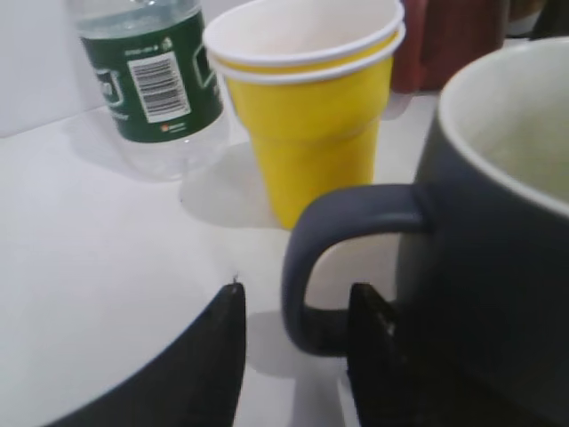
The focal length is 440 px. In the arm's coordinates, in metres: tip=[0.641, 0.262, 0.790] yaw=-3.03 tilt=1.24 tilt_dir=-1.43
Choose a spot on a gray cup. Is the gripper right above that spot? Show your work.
Gray cup: pixel (484, 268)
Going straight down, the gripper lands at: (294, 328)
Error right in the picture ≈ 0.041 m
Error up in the picture ≈ -0.013 m, ignoring height (the point only appears above the landing spot because of the viewpoint)
Picture right, in the arm's axes = (cos(yaw), sin(yaw)) = (cos(-3.03), sin(-3.03)) = (-0.994, -0.111)
Picture up, in the arm's axes = (-sin(yaw), cos(yaw)) = (0.111, -0.994)
Move = error right * picture right + error up * picture up = 0.041 * (-0.994, -0.111) + (-0.013) * (0.111, -0.994) = (-0.042, 0.008) m
Target = tip + move = (0.641, 0.262) + (-0.042, 0.008) = (0.599, 0.270) m
Length of the move = sqrt((-0.042)^2 + 0.008^2) = 0.043 m
Lined up (within 0.02 m)? 0.043 >= 0.02, so no
